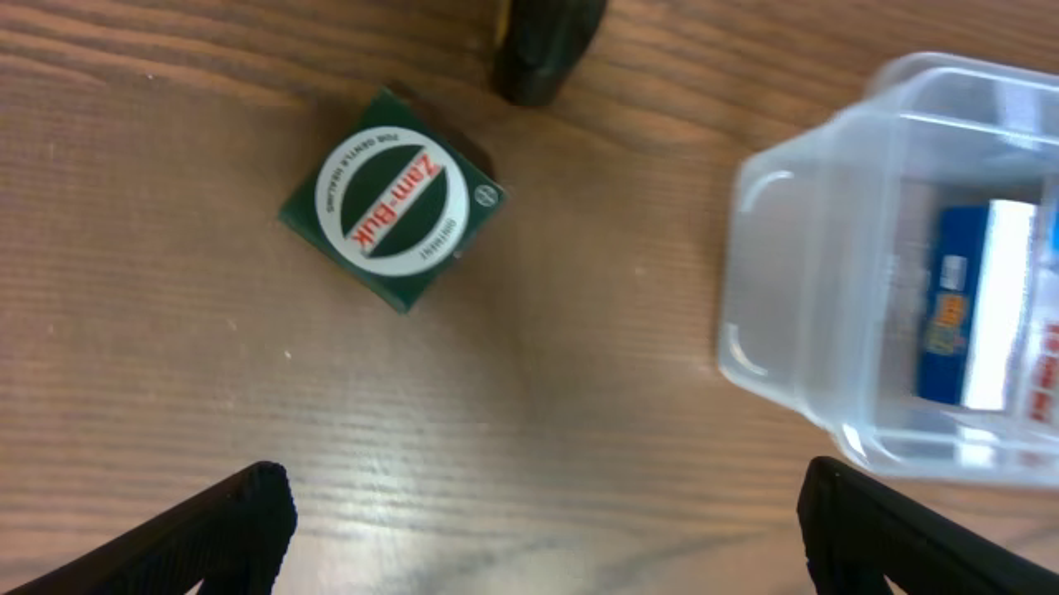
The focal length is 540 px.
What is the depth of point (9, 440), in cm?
20.5
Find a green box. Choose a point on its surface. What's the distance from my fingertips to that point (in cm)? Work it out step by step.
Where the fingertips would meet: pixel (528, 489), depth ≈ 9.5 cm
Green box: pixel (391, 207), depth ≈ 20.3 cm
Ahead = object depth − fingertip depth = 20.3 − 9.5 = 10.8 cm
Right of the fingertips ≈ -5.3 cm
Down from the fingertips ≈ -6.8 cm
Straight-line distance = √(ahead² + right² + down²) = √(10.8² + (-5.3)² + (-6.8)²) = 13.8 cm
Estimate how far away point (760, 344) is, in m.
0.240
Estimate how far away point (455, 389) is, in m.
0.237
